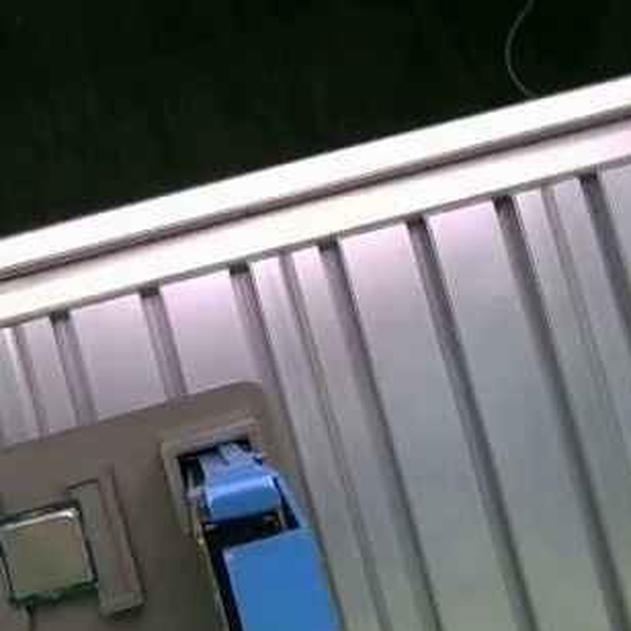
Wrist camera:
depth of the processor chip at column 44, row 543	32.2 centimetres
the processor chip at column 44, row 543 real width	3.4 centimetres
